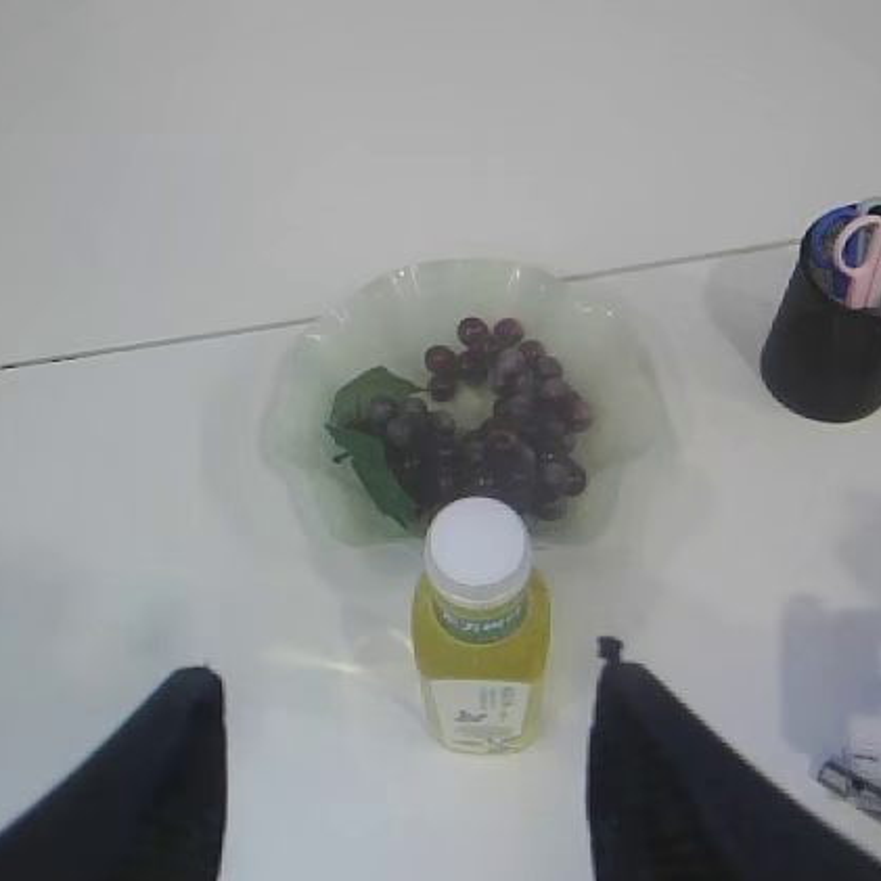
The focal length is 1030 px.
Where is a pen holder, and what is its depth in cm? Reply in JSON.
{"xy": [836, 360], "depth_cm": 58.5}
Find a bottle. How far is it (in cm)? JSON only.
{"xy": [482, 601], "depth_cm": 39.0}
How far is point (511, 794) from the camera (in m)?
0.54
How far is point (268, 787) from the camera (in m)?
0.55
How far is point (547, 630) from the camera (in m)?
0.44
